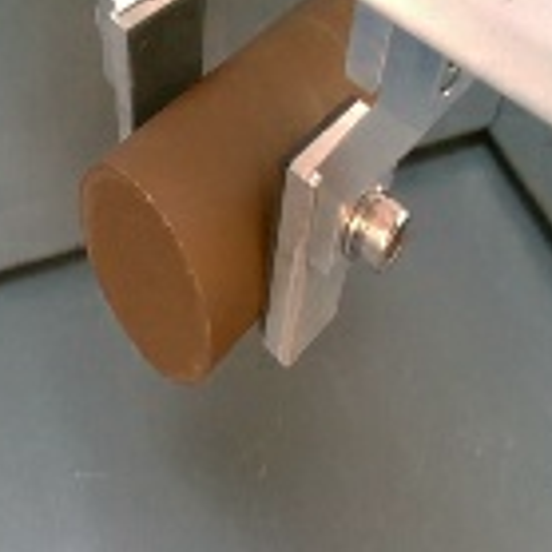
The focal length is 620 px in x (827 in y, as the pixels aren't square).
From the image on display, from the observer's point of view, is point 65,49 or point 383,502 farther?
point 65,49

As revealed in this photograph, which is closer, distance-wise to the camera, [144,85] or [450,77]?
[450,77]

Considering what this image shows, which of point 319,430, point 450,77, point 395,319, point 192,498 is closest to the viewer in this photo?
point 450,77

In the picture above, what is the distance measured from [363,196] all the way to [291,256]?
1.5 cm

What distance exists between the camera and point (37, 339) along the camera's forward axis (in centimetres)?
22.4

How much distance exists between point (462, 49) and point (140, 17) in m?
0.081

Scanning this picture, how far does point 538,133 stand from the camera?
29.2 centimetres

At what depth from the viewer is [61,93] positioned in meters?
0.231

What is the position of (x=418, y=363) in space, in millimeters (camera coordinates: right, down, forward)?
(53, 25, 242)

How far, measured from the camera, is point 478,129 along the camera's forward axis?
12.14 inches

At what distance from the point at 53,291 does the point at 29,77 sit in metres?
0.060

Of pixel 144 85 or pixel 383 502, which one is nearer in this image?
pixel 144 85

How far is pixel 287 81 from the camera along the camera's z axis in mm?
146

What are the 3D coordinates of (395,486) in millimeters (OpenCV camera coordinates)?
(40, 54, 214)

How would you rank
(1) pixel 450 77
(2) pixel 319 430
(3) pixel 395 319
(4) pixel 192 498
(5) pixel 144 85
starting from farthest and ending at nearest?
(3) pixel 395 319
(2) pixel 319 430
(4) pixel 192 498
(5) pixel 144 85
(1) pixel 450 77

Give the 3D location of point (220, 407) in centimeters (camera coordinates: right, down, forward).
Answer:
(-2.0, 3.5, 22.0)

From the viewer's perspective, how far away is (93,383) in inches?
8.57

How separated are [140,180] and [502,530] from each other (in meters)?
0.155

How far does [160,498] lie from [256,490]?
32 mm

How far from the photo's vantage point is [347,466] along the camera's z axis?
215 millimetres

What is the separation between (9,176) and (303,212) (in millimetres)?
154

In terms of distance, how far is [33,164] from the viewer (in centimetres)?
23.0

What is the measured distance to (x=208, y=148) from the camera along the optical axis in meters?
0.129
